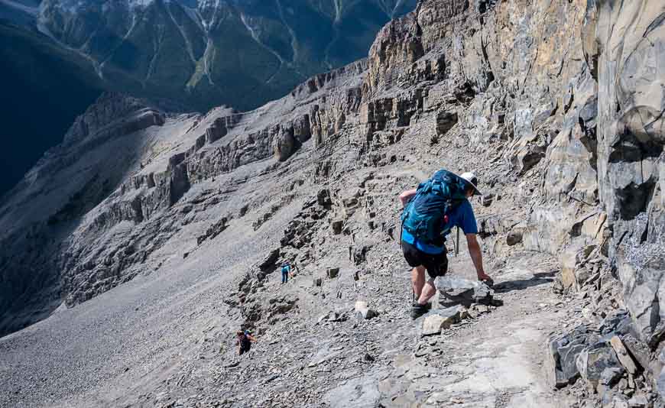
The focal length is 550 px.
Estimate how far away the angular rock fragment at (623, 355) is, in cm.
411.3
